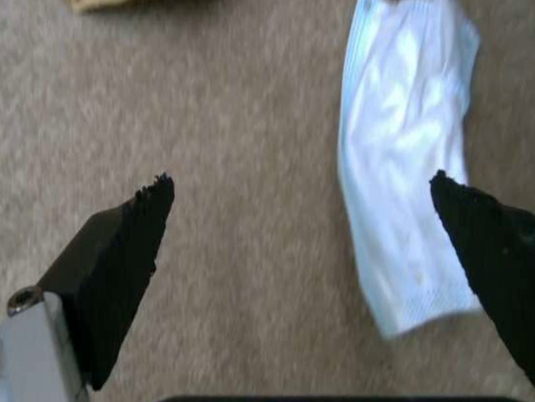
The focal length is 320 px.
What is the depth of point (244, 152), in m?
0.193
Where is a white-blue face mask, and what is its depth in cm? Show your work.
Pixel: (412, 47)
Edge pixels: (338, 160), (463, 160)
Span in pixels = 463 − 338 = 125 px
True span ≈ 6.3 cm
Distance from the camera = focal length × true span ÷ span in pixels = 320 × 6.3 ÷ 125 = 16.1 cm
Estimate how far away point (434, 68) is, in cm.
16.8
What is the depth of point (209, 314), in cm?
16.8
